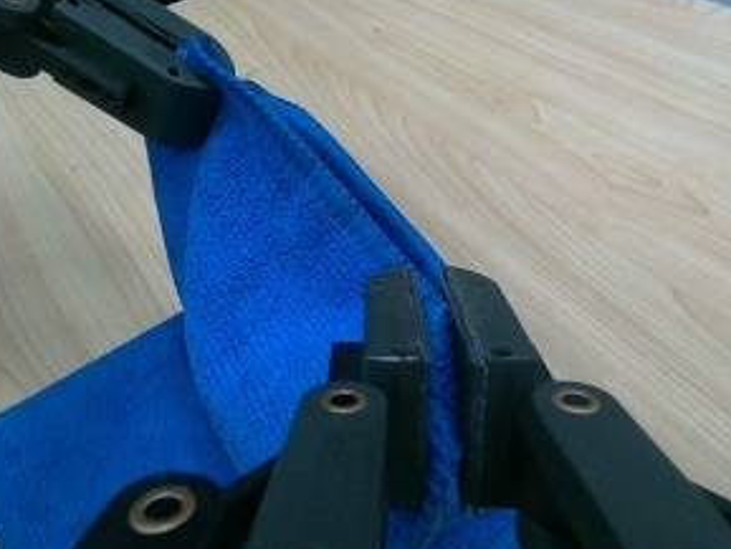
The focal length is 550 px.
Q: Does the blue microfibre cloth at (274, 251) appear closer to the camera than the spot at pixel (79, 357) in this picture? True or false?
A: True
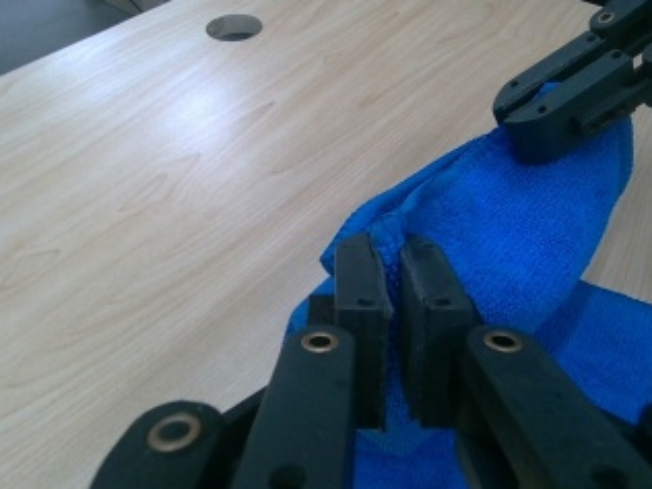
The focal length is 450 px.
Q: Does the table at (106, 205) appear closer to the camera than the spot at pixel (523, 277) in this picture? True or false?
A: False
